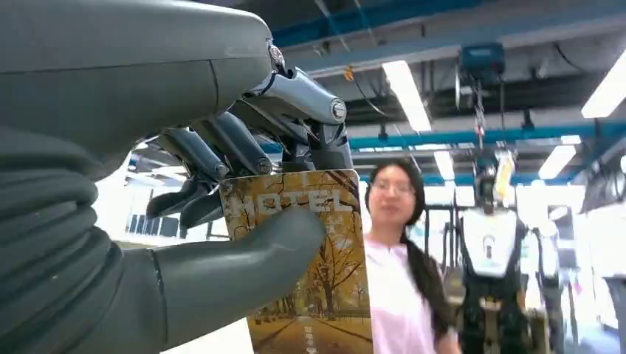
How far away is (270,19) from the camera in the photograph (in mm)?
2534

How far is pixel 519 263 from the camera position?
163.8 cm

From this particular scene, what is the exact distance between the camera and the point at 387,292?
854 mm

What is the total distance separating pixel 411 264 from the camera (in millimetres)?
939

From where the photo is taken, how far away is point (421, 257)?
956 mm

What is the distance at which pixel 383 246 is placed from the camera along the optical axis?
3.117ft

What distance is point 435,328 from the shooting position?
2.815 feet

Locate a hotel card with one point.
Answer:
[317, 288]

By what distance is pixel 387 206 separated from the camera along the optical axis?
94.2 centimetres
